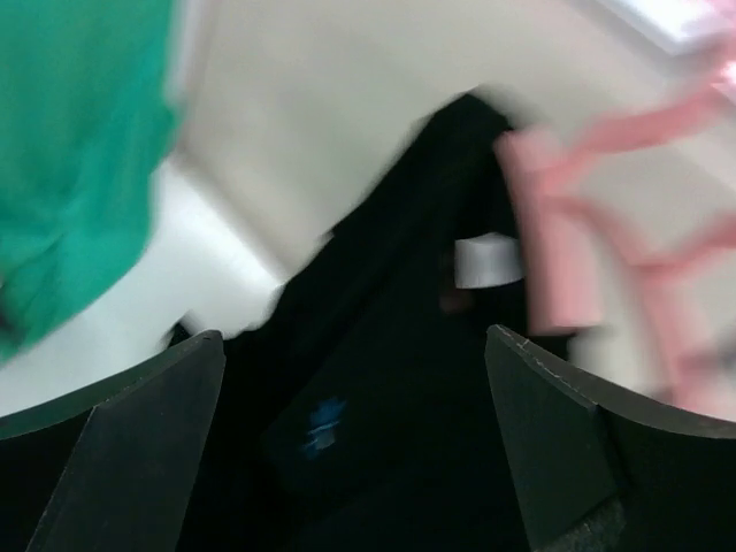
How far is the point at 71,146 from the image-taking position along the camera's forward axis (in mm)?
567

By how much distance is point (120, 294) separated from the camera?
25.34 inches

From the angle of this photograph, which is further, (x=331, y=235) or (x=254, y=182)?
(x=254, y=182)

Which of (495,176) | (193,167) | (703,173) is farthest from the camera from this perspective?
(193,167)

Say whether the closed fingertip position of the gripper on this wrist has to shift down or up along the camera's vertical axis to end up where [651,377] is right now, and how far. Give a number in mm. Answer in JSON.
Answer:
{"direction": "down", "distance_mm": 35}

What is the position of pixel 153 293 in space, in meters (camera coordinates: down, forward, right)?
(0.022, 0.671, -0.322)

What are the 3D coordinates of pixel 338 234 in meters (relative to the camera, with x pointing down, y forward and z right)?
(-0.051, 0.510, -0.035)

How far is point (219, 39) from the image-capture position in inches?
29.40

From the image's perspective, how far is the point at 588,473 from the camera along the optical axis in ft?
0.27

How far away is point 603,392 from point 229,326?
665mm

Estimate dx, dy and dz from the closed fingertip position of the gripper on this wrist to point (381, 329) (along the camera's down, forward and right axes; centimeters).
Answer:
(2.3, 23.4, 1.4)

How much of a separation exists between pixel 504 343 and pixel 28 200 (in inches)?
26.17

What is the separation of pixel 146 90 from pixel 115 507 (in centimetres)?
58.8

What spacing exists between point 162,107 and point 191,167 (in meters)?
0.32

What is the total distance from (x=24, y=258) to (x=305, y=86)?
45.0 centimetres

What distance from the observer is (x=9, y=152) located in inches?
19.93

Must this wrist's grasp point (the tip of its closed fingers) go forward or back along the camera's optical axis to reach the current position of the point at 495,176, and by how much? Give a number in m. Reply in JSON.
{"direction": "forward", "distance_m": 0.168}

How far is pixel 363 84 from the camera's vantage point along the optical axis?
0.63m

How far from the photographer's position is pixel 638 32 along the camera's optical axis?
45.3 cm

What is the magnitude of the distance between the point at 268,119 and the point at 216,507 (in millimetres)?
574

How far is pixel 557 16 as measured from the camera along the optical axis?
1.589 ft

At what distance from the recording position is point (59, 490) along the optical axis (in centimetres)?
7.1

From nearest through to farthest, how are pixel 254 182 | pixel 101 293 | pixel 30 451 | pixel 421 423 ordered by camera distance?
pixel 30 451 → pixel 421 423 → pixel 101 293 → pixel 254 182

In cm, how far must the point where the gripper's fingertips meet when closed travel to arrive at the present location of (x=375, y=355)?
24.2

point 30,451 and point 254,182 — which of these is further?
point 254,182

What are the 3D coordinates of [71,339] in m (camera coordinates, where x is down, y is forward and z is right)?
(0.077, 0.571, -0.379)

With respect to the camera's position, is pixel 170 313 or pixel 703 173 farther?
pixel 170 313
